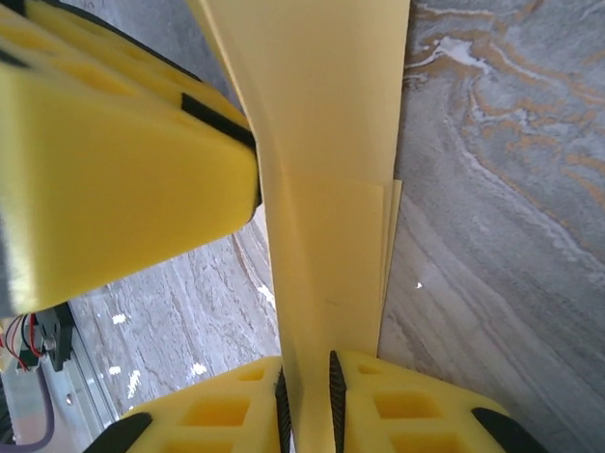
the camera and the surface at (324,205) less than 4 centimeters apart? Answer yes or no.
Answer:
No.
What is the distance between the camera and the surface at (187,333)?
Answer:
16.1 centimeters.
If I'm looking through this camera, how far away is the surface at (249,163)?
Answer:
6.9 centimeters.
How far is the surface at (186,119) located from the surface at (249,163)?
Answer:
1.3 centimeters.
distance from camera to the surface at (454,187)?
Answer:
7.3 centimeters.
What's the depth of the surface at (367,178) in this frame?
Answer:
8.3 centimeters.
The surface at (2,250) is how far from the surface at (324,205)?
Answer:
5.9 centimeters.
